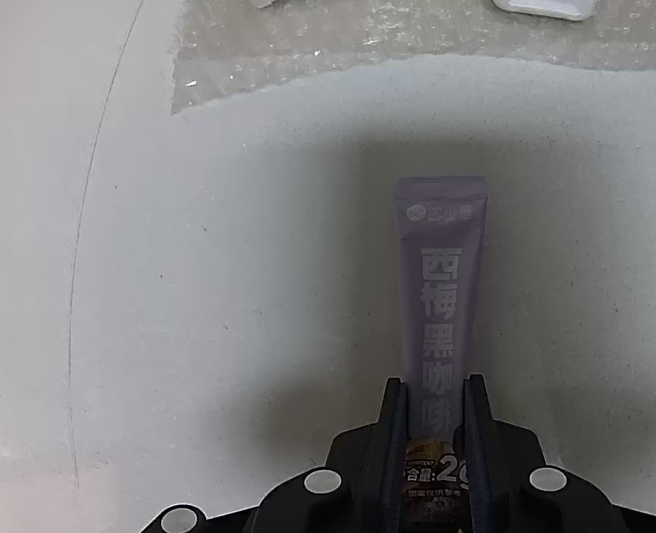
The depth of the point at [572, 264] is 13 centimeters.
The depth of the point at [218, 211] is 16 centimeters.
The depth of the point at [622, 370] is 12 centimeters.
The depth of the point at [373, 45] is 16 centimeters.
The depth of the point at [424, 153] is 15 centimeters.
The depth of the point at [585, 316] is 13 centimeters.
